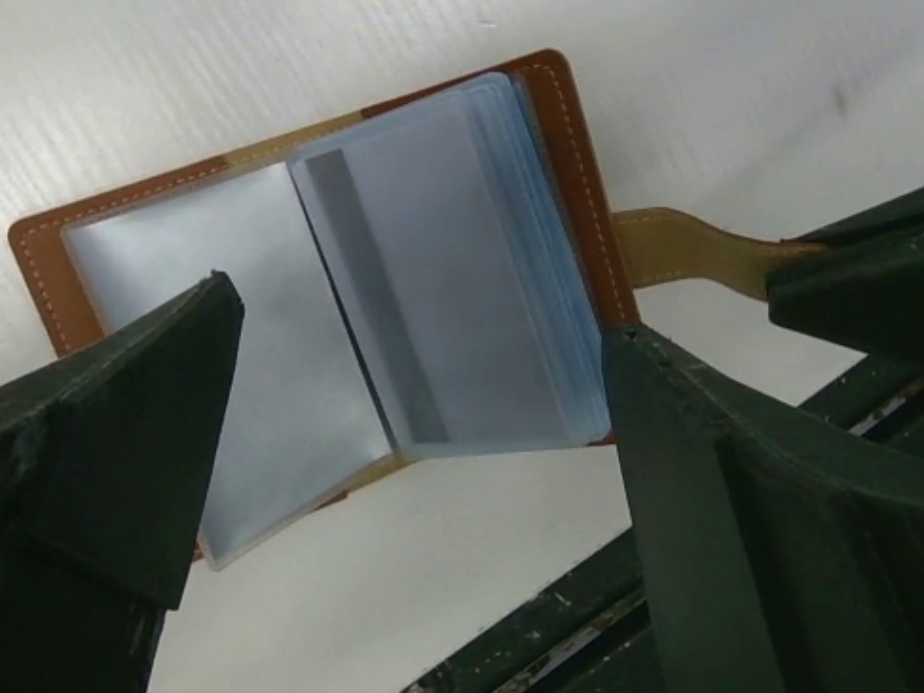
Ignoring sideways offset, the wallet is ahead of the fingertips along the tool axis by 4 centimetres.
